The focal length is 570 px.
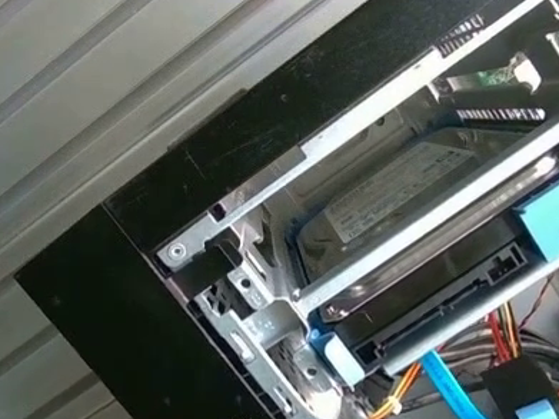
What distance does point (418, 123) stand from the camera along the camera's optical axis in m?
0.324

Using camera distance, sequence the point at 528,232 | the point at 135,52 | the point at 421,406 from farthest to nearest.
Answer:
the point at 421,406, the point at 135,52, the point at 528,232

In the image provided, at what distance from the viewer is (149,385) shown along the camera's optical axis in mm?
164

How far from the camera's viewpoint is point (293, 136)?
0.503 ft

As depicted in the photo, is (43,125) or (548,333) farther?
(548,333)

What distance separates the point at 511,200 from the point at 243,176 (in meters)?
0.086

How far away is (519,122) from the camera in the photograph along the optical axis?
9.19 inches

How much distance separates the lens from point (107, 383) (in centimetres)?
16.4

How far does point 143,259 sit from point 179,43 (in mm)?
192

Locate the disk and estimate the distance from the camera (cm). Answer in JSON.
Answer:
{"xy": [412, 195], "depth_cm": 23.1}

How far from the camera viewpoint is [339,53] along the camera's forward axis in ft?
0.492

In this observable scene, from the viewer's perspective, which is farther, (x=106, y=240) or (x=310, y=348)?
(x=310, y=348)

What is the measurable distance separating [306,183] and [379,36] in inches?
7.17

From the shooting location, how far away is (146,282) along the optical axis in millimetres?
158

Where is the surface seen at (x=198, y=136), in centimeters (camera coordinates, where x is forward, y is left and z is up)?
(15.1, 2.2, 1.9)

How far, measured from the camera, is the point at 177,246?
0.163 m

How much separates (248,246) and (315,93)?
0.063 metres

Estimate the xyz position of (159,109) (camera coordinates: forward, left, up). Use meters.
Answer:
(0.322, 0.069, 0.057)
